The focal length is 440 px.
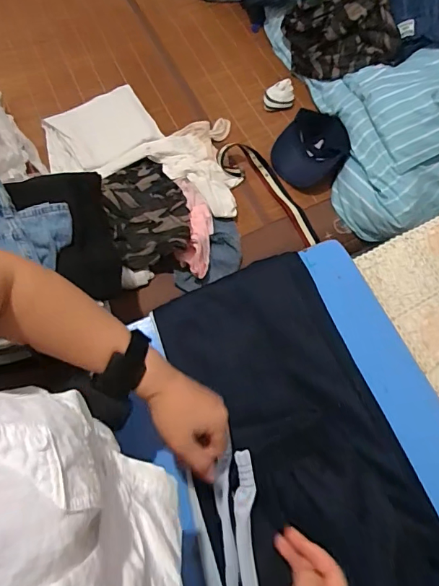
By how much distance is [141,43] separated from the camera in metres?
1.244

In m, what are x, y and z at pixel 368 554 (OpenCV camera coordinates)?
(0.157, 0.271, 0.529)

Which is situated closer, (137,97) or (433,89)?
(433,89)

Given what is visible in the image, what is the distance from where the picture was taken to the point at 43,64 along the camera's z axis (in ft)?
3.870

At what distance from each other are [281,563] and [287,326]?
262 mm

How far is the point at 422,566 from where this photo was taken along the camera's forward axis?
54.9 cm

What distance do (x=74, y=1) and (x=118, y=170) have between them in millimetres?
741

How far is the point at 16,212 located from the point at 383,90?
2.879 feet

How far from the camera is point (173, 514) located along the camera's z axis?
1.323 ft

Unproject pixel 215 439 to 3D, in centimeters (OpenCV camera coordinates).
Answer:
(-0.5, 14.5, 48.5)

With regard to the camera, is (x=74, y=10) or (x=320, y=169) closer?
(x=320, y=169)

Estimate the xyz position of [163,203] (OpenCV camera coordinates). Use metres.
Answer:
(-0.129, -0.210, 0.989)

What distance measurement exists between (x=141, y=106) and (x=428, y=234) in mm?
788

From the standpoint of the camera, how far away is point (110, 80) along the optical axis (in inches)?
47.72

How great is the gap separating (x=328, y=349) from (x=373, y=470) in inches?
5.63

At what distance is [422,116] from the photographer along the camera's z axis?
982 millimetres

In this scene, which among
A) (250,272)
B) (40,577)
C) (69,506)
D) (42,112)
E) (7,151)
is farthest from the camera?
(42,112)

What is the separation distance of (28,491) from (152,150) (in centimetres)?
94.0

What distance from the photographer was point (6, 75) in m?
1.159

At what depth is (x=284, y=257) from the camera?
65.6cm

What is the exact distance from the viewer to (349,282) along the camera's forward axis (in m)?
0.658

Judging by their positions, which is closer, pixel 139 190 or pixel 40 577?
pixel 40 577

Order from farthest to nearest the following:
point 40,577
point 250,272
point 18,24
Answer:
point 18,24 > point 250,272 > point 40,577
